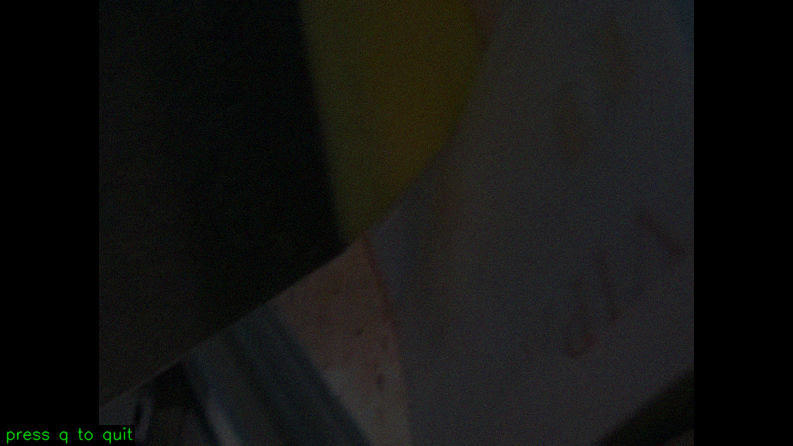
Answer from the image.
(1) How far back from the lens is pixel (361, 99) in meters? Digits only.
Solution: 0.090
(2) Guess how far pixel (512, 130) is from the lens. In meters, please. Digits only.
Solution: 0.090
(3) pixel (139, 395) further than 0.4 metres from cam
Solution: No
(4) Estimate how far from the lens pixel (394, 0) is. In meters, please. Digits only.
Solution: 0.094
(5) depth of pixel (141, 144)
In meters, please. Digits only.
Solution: 0.083
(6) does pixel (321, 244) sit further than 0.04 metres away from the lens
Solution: Yes
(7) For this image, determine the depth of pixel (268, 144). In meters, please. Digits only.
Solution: 0.087
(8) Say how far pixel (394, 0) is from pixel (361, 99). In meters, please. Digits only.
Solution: 0.014
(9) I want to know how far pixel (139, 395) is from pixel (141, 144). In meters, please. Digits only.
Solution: 0.169
